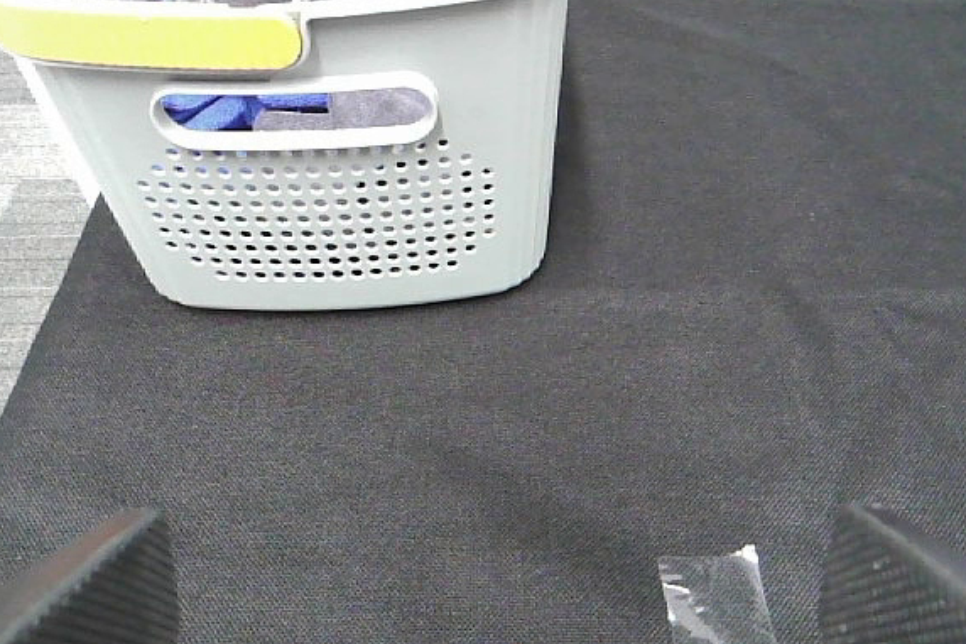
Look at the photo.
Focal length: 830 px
Report the horizontal and vertical correction that brings the gripper in line with the grey-lavender towel seen at (363, 107).
=> 6 centimeters to the left, then 4 centimeters up
How far forward must the end effector still travel before its fingertips draw level with the pale perforated basket seen at (336, 217)?
=> 31 centimeters
left or right for the pale perforated basket seen at (336, 217)
=> Left
What distance along the pointing axis separates the jaws from the grey-lavender towel seen at (363, 107)?
=> 28 centimeters
